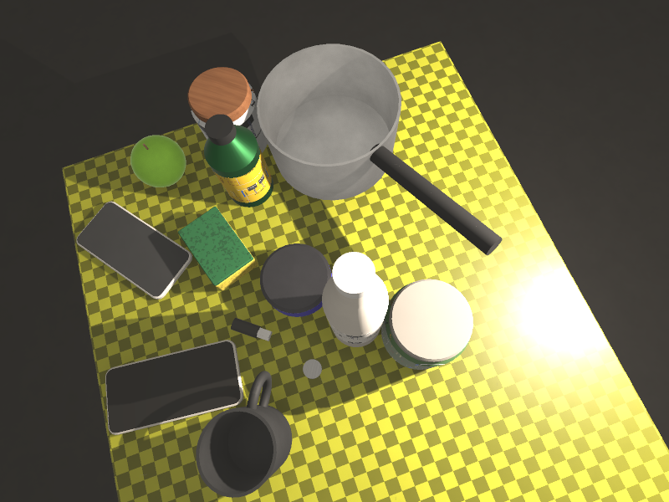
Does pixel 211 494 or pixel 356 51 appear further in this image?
pixel 356 51

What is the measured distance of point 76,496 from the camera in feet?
3.689

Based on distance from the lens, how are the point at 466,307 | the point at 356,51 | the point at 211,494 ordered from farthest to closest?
the point at 356,51
the point at 211,494
the point at 466,307

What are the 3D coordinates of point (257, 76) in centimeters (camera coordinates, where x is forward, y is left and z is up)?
(150.7, 27.1, 61.7)

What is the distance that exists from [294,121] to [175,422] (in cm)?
41.5

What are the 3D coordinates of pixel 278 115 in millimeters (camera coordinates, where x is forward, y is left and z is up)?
(577, 76, 183)

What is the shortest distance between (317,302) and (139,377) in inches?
8.98

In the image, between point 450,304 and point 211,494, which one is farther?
point 211,494

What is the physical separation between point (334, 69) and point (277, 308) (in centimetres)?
32.0

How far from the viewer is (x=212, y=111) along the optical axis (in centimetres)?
49.3

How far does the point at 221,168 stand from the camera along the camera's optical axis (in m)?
0.475

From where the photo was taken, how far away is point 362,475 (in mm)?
463

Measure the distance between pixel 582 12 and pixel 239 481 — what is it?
1817 millimetres

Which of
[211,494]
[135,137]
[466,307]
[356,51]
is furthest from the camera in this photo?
[135,137]

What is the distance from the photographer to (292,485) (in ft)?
1.522

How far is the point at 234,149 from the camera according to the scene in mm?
462

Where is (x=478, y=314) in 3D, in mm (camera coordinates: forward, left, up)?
(509, -172, -75)

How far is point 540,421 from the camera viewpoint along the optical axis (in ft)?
1.542

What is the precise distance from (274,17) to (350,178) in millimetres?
1348

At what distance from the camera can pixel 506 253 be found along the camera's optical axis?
530 millimetres

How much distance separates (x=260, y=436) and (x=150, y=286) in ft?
0.744

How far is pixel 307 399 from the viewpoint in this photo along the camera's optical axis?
0.490m

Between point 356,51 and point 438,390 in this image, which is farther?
point 356,51
